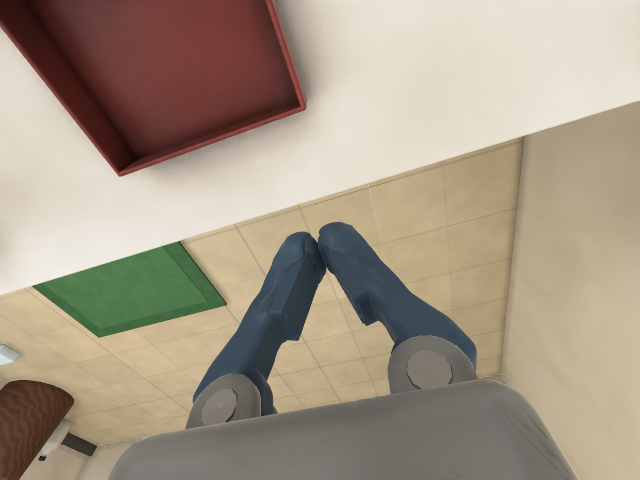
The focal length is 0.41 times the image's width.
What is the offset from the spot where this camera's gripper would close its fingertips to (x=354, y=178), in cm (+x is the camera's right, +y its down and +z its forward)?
(2.6, -5.0, 9.1)

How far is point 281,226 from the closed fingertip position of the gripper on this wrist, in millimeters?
1132

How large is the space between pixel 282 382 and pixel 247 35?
2.193 m

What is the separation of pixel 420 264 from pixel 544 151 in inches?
26.25

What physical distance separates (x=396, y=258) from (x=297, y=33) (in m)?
1.280

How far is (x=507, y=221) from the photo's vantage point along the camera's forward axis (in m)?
1.253

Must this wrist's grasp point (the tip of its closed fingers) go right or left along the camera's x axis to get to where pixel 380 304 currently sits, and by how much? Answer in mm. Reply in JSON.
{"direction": "right", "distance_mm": 17}

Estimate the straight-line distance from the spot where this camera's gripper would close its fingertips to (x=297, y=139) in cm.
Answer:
10.5

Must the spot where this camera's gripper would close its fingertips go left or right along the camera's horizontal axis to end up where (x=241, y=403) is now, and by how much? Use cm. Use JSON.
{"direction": "left", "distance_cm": 2.0}

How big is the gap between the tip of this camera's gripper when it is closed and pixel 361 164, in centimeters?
10.8

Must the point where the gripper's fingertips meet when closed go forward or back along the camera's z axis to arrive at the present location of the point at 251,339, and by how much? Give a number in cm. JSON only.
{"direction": "back", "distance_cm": 3.9}

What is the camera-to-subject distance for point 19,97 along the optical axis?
0.580 ft

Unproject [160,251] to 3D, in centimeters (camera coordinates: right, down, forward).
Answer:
(-73.4, 5.3, 127.5)

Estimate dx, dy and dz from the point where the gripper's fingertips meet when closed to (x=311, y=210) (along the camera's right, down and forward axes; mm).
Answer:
(-38, -130, 1073)

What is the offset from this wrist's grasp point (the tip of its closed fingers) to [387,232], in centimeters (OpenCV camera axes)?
(30.9, -3.7, 114.9)

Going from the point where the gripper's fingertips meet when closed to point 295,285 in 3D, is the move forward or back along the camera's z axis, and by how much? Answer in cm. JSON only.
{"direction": "back", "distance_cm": 2.6}

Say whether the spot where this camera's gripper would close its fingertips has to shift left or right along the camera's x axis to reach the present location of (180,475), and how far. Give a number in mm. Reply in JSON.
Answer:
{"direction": "left", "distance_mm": 23}

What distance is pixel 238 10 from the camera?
15.2 centimetres

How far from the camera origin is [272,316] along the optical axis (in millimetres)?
90

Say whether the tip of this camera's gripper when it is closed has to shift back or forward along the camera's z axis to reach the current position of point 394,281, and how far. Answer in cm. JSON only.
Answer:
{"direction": "back", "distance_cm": 3.9}
